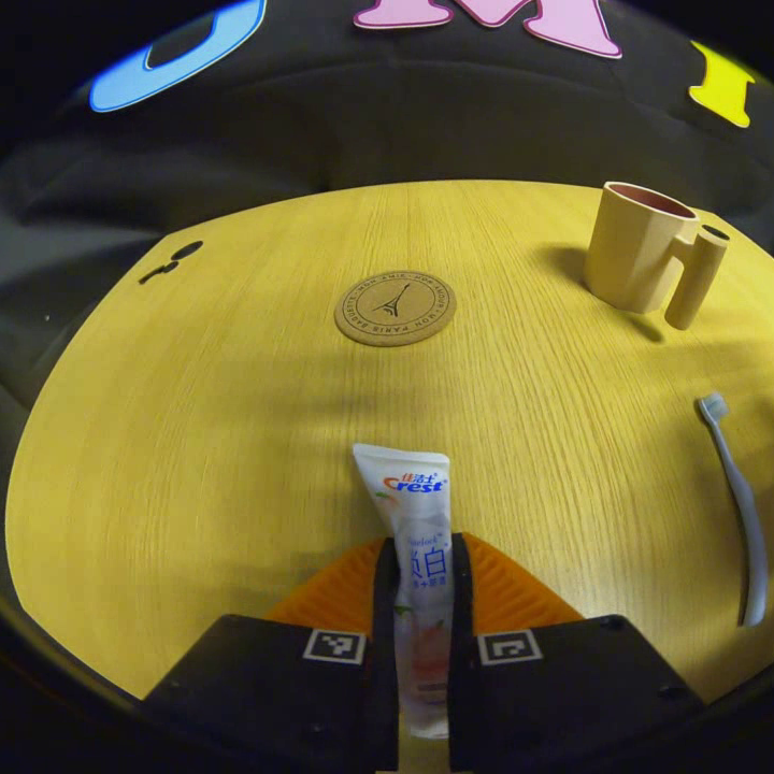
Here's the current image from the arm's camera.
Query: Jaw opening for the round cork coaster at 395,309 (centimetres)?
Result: 9 centimetres.
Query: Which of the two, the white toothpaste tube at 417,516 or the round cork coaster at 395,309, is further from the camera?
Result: The round cork coaster.
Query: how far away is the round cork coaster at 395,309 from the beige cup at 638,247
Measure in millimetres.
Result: 185 millimetres.
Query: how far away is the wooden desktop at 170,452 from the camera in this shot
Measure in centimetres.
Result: 18 centimetres.
